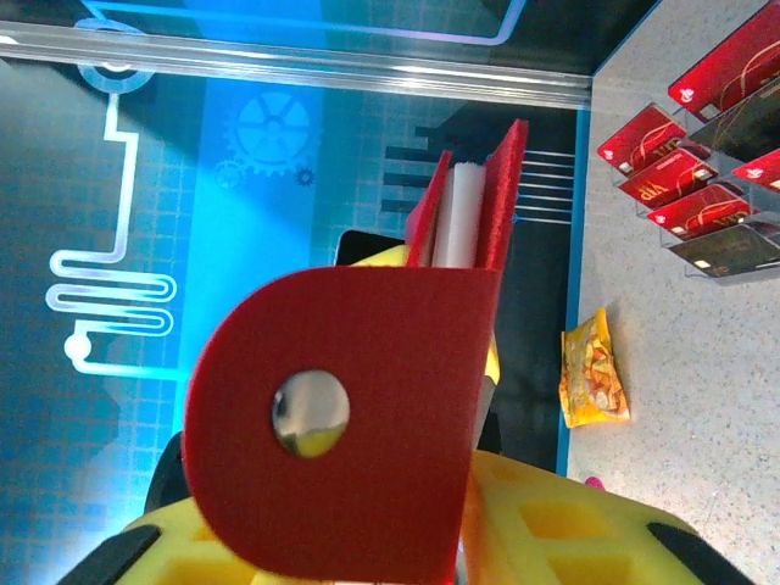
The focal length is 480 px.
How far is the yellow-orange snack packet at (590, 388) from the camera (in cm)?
59.9
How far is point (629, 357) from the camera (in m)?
0.537
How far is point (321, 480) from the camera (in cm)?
6.2
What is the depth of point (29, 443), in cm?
72.9
